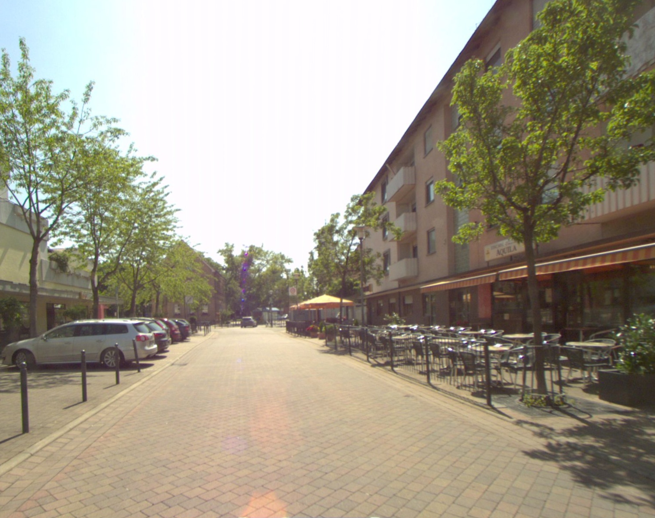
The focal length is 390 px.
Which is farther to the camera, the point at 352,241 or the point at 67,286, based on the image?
the point at 67,286

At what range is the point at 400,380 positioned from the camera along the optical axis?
9.79 metres

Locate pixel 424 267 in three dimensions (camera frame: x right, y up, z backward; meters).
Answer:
(5.39, -0.67, -25.42)

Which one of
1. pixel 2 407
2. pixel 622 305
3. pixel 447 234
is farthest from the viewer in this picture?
pixel 447 234

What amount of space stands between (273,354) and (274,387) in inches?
269

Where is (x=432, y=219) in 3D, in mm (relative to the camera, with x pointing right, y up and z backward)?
(5438, 1997, -24376)

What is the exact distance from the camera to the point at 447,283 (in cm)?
1927

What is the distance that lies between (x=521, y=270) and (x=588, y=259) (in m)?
2.83

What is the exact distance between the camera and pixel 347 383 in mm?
9384

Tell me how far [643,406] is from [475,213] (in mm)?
3721

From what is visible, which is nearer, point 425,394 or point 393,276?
point 425,394

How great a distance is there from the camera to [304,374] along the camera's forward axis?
34.5ft

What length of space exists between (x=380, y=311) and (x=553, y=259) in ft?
76.7

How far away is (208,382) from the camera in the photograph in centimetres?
923

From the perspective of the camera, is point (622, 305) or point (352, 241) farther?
point (352, 241)

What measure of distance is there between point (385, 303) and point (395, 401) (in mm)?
25865

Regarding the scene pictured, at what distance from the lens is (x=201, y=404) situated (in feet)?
21.7

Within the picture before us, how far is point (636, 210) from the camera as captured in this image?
1058cm

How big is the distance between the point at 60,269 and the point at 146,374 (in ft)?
63.9

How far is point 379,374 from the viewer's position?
10.8 m

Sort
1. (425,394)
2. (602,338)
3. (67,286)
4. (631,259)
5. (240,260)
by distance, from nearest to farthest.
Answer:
(425,394)
(631,259)
(602,338)
(67,286)
(240,260)

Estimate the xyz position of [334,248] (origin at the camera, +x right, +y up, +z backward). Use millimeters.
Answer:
(142, 426, -19273)

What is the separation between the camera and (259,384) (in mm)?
8913
